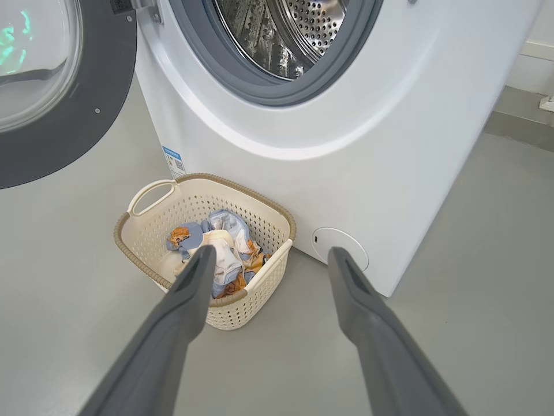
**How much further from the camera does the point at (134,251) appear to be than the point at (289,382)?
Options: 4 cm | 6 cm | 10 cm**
6 cm

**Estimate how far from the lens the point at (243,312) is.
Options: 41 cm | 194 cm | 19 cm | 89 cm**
41 cm

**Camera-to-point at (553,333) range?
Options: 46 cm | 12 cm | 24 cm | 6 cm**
46 cm

